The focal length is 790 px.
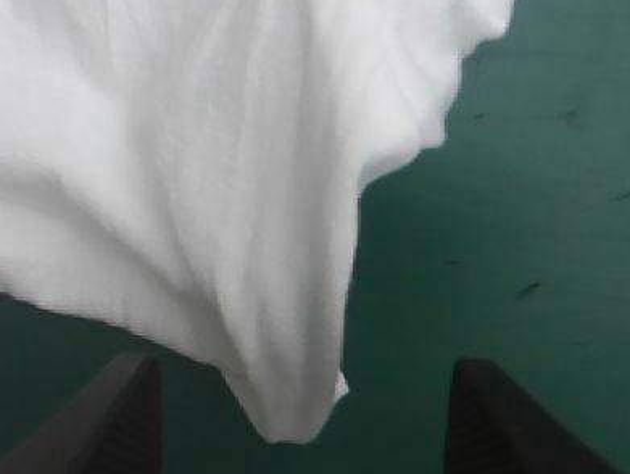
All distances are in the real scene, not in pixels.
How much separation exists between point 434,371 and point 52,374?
8.9cm

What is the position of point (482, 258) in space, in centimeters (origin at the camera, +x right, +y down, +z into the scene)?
(3.8, 0.5, 18.1)

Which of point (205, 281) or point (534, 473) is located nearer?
point (534, 473)

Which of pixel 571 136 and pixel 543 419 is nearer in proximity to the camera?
pixel 543 419

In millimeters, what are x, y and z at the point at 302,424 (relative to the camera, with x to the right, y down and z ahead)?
(-3, 39, 167)

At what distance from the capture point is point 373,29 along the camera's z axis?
13.4 cm

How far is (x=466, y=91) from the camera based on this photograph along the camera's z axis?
6.85 inches

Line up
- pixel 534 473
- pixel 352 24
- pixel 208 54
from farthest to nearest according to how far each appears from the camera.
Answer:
pixel 208 54 → pixel 352 24 → pixel 534 473

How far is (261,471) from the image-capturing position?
0.193 metres

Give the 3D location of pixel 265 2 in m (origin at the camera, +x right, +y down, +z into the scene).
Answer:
(-0.009, -0.044, 0.148)

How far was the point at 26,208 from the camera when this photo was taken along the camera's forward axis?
6.85 inches

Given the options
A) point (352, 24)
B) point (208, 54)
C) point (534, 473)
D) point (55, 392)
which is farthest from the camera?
point (55, 392)

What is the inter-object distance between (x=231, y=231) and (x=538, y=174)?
7.0 cm

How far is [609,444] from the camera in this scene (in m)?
0.190

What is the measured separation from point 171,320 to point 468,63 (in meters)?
0.087

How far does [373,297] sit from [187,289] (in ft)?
0.139

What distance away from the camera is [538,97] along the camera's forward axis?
0.174 m

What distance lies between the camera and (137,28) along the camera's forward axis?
16.6cm

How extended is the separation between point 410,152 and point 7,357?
10.8 cm

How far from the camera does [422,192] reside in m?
0.178

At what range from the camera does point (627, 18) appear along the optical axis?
0.171 metres

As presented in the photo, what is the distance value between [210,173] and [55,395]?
0.070 metres

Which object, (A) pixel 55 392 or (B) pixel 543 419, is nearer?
(B) pixel 543 419
